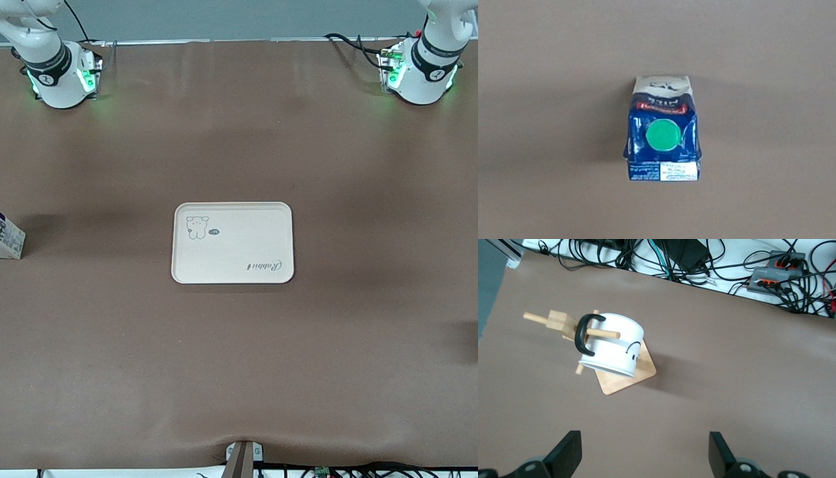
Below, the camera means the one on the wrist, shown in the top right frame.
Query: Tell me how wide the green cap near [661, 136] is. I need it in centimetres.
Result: 3.5 cm
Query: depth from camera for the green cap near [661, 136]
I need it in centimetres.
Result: 43.5 cm
